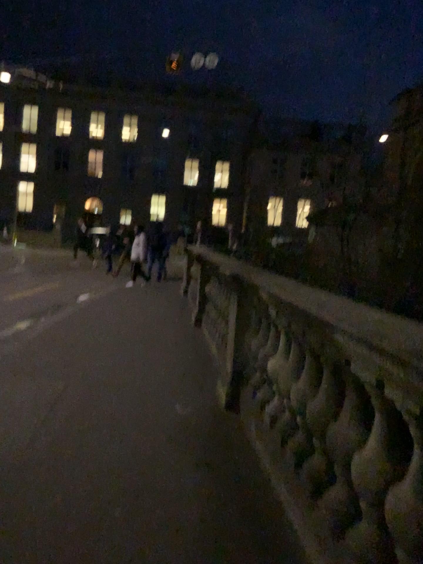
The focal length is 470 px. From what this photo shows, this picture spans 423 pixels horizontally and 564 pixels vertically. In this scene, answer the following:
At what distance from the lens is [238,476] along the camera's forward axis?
2713 millimetres

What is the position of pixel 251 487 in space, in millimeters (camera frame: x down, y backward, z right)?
(1160, -2598, 223)

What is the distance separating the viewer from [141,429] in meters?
3.32

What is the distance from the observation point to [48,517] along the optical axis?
2238 millimetres

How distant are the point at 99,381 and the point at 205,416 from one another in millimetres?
1217

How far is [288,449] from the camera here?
2477mm

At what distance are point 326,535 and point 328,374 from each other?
0.63m

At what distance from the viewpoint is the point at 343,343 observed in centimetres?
151

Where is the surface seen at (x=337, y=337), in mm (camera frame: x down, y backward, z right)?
(198, -1530, 409)

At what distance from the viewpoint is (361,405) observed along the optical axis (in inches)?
68.9

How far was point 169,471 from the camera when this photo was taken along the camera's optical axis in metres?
2.73

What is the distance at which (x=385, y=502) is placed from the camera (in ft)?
4.51

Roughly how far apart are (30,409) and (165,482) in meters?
1.52

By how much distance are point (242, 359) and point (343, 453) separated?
1.78m

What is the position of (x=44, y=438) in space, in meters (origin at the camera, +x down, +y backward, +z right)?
(1.07, -3.12, -1.10)

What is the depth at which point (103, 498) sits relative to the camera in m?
2.42
